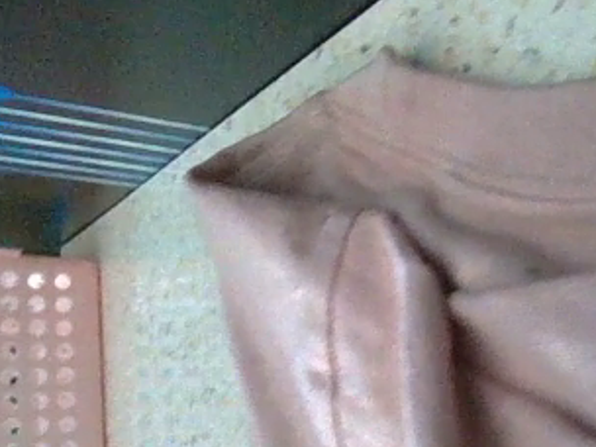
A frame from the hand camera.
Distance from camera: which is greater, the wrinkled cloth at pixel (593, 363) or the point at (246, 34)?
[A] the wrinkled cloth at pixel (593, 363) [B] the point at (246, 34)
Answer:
[B] the point at (246, 34)
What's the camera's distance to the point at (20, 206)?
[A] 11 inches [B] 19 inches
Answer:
[B] 19 inches
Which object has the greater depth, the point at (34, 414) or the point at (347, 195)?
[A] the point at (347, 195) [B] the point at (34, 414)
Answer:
[B] the point at (34, 414)
